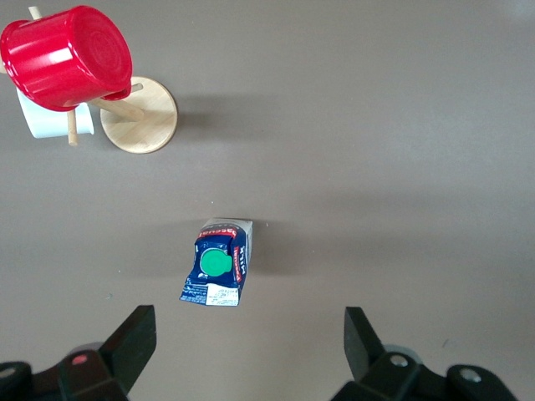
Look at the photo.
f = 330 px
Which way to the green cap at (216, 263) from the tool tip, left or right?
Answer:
left
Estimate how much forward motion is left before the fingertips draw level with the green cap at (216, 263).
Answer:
211 millimeters
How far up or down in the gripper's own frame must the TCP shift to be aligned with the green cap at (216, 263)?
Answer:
down by 26 millimeters
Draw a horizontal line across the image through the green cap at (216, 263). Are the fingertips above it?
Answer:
no
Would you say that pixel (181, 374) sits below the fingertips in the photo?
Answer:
yes
